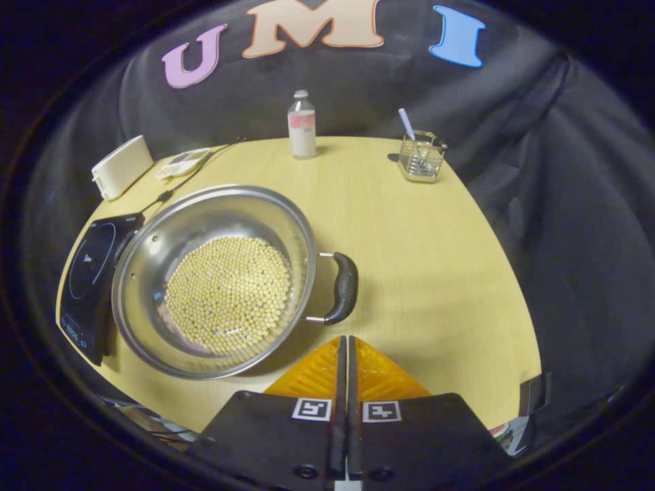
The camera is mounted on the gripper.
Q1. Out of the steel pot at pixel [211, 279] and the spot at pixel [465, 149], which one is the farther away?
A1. The spot at pixel [465, 149]

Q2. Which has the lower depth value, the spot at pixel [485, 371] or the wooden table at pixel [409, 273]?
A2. The spot at pixel [485, 371]

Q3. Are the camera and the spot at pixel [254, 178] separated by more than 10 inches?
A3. Yes

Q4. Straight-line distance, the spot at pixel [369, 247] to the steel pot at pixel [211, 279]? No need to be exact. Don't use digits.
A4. Nine inches

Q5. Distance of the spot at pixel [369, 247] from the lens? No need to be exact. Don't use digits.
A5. Twelve inches

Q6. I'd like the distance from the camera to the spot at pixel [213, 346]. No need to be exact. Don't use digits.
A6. Eight inches

